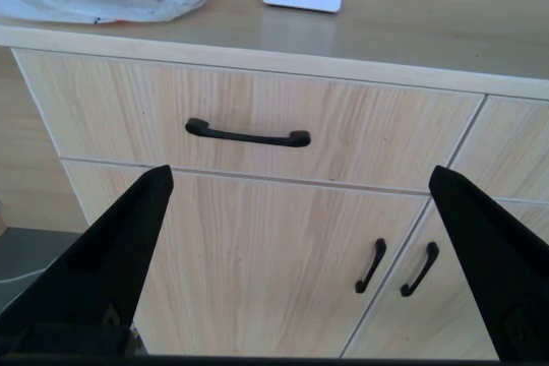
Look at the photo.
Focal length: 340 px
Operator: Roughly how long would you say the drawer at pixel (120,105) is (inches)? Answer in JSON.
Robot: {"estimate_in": 17.8}
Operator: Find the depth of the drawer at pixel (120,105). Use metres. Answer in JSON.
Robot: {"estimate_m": 0.354}
